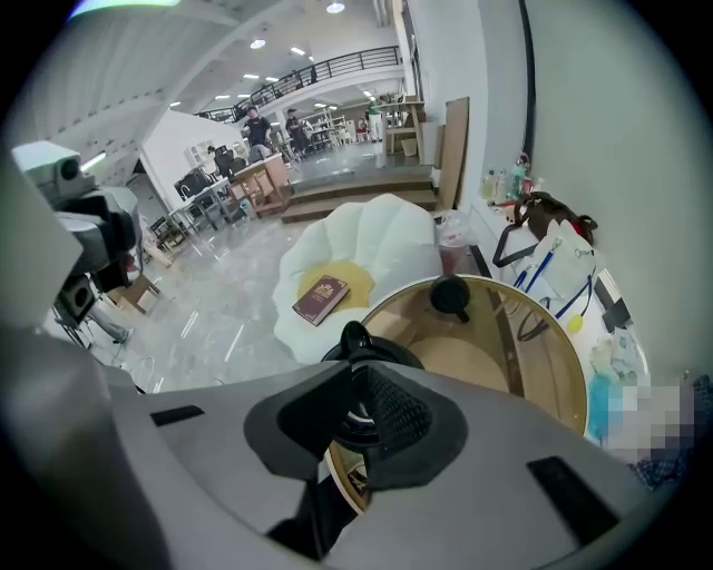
**The surface at (235, 141) is how far from the camera (feet)?**
9

**The surface at (470, 165) is how far from the camera (feet)?**
3

**Can you tell how much farther the camera is from the surface at (260, 233) than from the surface at (325, 254) (feet)?**
3

**What's the spatial distance between the surface at (235, 141) and the surface at (470, 165) (feet)?**
16

